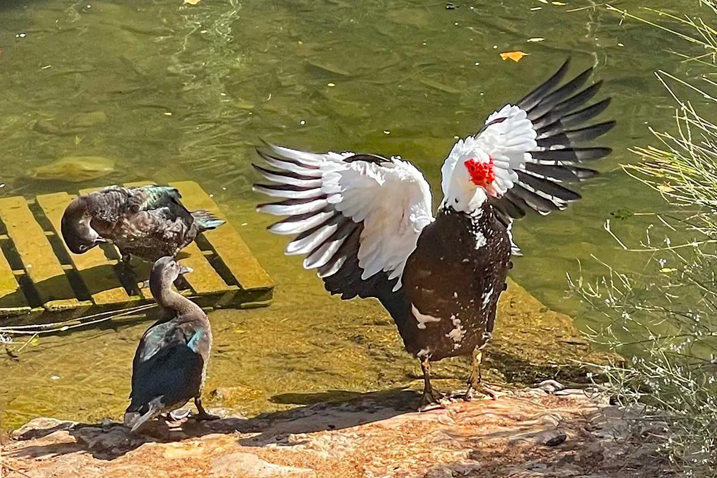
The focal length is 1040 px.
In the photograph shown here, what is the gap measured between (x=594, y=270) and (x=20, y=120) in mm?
4519

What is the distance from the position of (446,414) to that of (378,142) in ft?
11.7

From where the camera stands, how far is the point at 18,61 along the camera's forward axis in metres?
8.96

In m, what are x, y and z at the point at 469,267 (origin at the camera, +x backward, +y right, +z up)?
(-4.21, 0.45, -0.12)

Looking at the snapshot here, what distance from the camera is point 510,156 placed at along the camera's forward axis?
457 cm

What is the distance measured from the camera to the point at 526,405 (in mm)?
4426

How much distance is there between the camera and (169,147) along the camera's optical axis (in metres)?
7.61

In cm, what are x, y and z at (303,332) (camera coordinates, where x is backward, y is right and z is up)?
(-560, -30, -51)

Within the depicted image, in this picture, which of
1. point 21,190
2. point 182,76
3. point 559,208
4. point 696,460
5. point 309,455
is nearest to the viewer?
point 696,460

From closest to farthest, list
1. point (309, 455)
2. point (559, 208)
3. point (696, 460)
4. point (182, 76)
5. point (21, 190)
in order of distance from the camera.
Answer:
point (696, 460), point (309, 455), point (559, 208), point (21, 190), point (182, 76)

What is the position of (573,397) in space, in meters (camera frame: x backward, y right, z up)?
(-4.52, 0.94, -0.69)

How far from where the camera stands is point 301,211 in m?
4.41

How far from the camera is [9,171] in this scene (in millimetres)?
7266

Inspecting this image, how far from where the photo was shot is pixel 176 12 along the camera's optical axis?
32.8 feet

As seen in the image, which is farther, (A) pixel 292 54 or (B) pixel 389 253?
(A) pixel 292 54

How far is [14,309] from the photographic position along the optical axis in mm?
5602

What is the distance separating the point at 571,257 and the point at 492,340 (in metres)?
1.03

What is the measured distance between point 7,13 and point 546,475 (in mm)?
8267

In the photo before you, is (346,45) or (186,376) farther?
(346,45)

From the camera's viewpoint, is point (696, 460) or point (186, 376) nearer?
point (696, 460)

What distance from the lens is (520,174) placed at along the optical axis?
4.69 meters

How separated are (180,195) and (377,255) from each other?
8.25ft

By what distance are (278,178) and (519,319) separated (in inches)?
74.3
